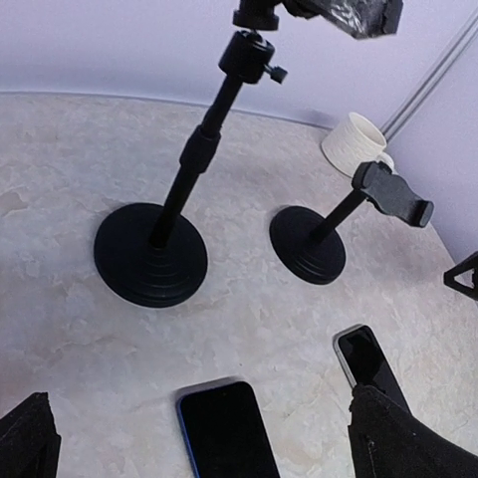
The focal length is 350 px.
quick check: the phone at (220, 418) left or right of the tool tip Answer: right
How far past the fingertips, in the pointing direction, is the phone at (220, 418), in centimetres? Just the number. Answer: 11
